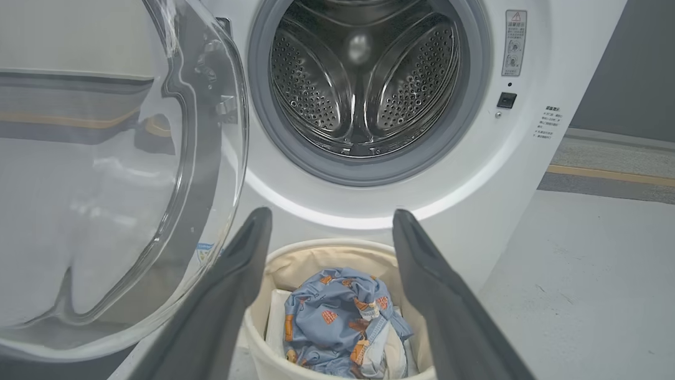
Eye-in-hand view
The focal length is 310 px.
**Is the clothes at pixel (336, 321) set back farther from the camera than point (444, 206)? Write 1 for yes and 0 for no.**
0

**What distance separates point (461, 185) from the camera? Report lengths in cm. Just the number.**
50.4

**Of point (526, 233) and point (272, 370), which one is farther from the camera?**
point (526, 233)

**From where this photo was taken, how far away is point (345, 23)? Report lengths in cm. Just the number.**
64.0

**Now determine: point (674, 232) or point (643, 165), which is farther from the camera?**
point (643, 165)

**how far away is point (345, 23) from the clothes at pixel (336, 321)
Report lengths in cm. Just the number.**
57.7

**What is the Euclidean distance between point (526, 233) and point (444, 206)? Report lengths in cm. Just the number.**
61.7

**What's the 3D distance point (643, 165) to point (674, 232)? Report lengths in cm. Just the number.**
33.1

